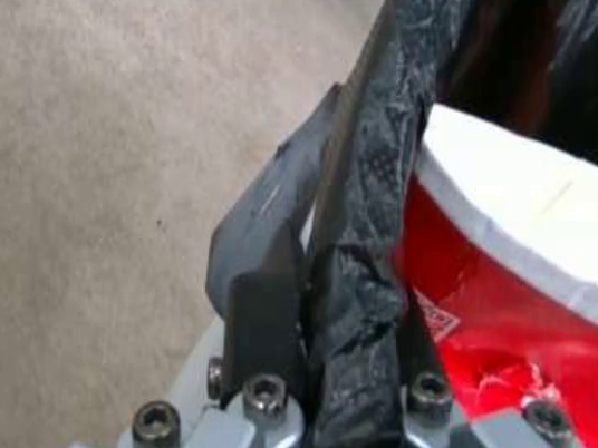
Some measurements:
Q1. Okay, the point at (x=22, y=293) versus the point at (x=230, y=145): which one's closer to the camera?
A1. The point at (x=22, y=293).

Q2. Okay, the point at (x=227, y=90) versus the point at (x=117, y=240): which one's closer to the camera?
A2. The point at (x=117, y=240).

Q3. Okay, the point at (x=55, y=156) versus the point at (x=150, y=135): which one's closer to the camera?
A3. The point at (x=55, y=156).

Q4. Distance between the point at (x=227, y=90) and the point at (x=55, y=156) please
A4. 38.2 cm.

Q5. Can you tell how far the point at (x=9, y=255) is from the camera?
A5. 53.4 cm.

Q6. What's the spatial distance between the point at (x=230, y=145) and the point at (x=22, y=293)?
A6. 42.8 cm.

